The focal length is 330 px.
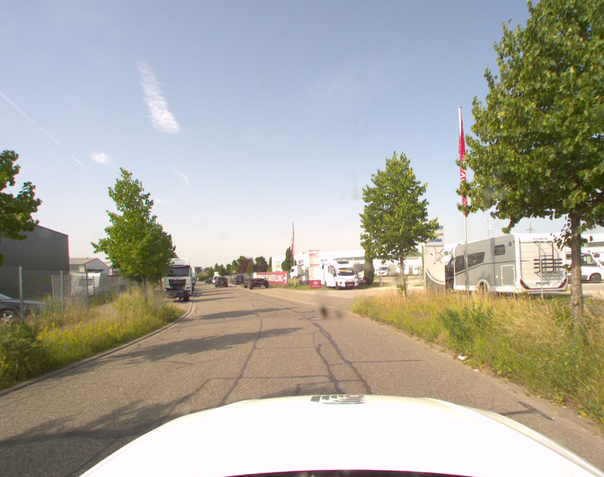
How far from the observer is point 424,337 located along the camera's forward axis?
6859 millimetres

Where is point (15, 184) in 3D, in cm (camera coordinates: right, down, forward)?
(-511, -91, 657)

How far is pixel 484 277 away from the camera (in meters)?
14.4

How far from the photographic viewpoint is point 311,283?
33559 millimetres

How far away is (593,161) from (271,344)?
21.2 feet

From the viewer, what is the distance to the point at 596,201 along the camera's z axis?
4.24 metres

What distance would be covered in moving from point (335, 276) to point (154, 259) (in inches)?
792

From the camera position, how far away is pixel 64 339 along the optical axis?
26.3 ft

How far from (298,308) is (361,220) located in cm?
597

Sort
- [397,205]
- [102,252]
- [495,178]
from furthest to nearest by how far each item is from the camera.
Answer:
[102,252] → [397,205] → [495,178]

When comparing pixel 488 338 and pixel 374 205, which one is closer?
pixel 488 338

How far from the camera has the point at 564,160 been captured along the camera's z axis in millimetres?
3750

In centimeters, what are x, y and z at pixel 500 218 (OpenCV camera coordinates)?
(284, -27, 443)

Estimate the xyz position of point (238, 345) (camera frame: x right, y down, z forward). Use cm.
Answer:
(-143, 245, 748)

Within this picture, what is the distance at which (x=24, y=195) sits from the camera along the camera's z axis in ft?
21.5

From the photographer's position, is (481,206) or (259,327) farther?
(259,327)

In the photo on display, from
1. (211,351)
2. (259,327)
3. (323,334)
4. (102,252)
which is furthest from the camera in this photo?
(102,252)

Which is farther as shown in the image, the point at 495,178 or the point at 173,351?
the point at 173,351

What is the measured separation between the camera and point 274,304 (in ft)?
62.4

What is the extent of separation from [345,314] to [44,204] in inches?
371

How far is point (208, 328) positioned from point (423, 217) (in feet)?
27.2

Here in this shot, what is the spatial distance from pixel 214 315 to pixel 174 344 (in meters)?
6.72

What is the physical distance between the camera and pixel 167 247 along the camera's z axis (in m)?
13.7
